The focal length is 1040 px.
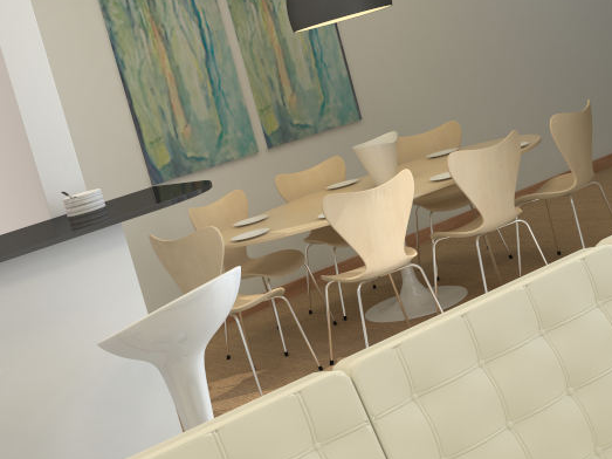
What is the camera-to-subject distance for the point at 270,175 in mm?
7134

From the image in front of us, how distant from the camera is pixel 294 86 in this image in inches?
284

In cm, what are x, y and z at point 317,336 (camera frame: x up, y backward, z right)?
(-61, -599, 7)

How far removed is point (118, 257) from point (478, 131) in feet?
17.4

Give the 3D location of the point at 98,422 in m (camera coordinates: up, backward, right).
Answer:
(-0.59, -3.21, -0.64)

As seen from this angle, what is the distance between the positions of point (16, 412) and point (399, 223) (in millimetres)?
2411

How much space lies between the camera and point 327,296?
5.30 meters

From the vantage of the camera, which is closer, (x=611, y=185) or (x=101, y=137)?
(x=101, y=137)

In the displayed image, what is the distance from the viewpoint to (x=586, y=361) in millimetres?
2261

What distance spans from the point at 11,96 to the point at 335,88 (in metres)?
3.91

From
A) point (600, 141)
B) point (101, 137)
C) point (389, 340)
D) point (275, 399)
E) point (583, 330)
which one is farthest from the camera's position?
point (600, 141)

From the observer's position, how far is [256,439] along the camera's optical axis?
188 cm

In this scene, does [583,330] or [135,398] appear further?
[135,398]

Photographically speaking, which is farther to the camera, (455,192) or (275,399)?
(455,192)

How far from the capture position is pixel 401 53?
7746mm

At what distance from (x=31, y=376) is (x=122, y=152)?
3.60 metres

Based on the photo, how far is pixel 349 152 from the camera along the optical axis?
7481 mm

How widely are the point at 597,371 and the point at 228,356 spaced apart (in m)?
3.92

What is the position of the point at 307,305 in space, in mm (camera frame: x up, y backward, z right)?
(-495, -6849, 6)

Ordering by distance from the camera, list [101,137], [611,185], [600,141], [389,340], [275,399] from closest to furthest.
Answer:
[275,399], [389,340], [101,137], [611,185], [600,141]

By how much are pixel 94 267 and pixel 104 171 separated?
338 centimetres

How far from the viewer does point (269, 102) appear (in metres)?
7.11

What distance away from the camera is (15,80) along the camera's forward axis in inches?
146
